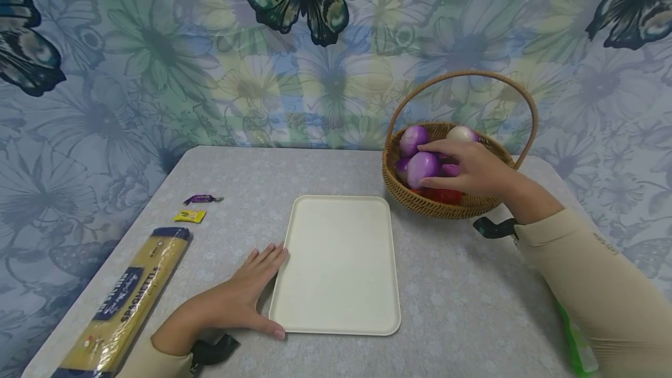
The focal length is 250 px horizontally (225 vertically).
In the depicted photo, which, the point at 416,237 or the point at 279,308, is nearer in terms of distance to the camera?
the point at 279,308

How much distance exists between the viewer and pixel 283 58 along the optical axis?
524 millimetres

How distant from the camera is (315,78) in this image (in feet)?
1.837

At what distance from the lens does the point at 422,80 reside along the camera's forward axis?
0.537 metres

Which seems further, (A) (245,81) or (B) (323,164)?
(B) (323,164)

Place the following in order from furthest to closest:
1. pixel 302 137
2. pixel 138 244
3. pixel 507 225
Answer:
pixel 302 137, pixel 138 244, pixel 507 225

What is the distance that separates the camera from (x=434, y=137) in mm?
621

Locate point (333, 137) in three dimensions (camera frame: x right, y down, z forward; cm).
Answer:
(-2.8, -15.0, 68.2)

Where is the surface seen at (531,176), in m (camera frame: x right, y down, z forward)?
(0.465, -0.031, 0.624)

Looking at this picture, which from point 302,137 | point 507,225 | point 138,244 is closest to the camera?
point 507,225

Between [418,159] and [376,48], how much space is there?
26.9 centimetres

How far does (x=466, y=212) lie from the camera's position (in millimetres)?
440

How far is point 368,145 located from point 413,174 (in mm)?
296

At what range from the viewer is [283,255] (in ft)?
1.541

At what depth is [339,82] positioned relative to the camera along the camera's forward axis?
555 mm

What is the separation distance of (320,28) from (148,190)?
539mm

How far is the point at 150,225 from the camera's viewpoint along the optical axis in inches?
21.16

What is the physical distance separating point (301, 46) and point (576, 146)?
2.334 ft

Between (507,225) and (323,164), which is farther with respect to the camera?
(323,164)

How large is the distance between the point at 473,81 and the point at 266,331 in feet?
2.126

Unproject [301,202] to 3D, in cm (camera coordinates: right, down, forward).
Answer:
(-9.5, 3.8, 57.2)

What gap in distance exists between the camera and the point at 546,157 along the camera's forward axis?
0.723m

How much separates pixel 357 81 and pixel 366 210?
0.321 metres
